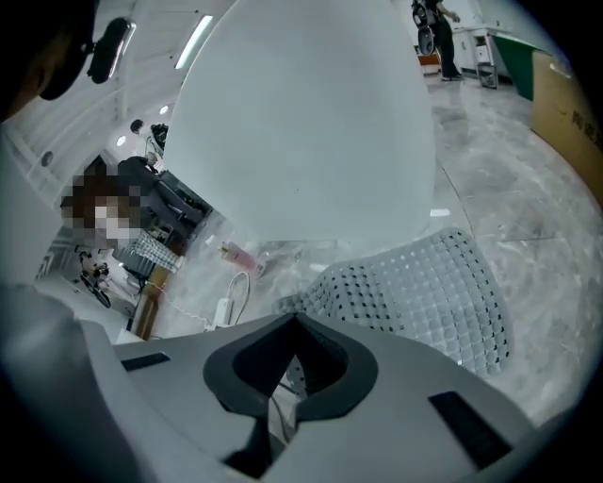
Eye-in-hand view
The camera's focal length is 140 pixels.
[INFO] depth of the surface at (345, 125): 0.180 meters
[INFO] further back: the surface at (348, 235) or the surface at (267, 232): The surface at (267, 232)
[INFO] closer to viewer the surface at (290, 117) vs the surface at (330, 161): The surface at (290, 117)
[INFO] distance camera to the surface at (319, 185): 0.304 meters
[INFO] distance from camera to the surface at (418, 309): 0.243 meters
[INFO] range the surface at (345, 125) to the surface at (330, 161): 0.072 meters
